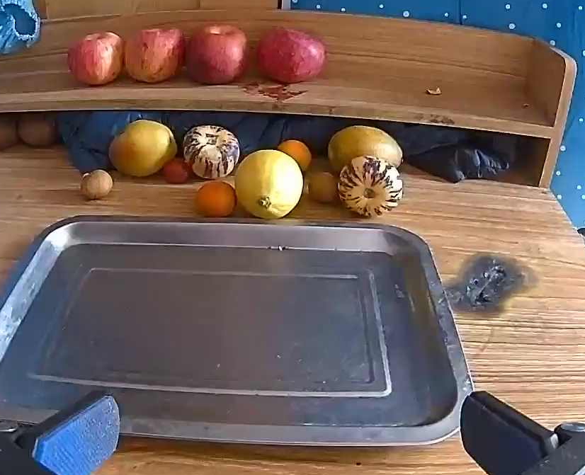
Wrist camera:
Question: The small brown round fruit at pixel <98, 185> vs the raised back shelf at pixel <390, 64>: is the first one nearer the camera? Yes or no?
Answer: yes

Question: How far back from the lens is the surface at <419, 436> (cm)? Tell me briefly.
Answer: From the viewpoint of this photo, the surface at <419, 436> is 24.7 cm away.

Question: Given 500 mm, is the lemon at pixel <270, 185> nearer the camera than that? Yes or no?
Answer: yes

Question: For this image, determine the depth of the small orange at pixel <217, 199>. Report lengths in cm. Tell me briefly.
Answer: In camera coordinates, the small orange at pixel <217, 199> has a depth of 43.4 cm.

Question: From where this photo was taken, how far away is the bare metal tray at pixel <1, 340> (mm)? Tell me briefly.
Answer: The range from the camera to the bare metal tray at pixel <1, 340> is 305 mm.

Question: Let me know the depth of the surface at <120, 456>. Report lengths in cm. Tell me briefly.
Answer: The surface at <120, 456> sits 24.9 cm from the camera.

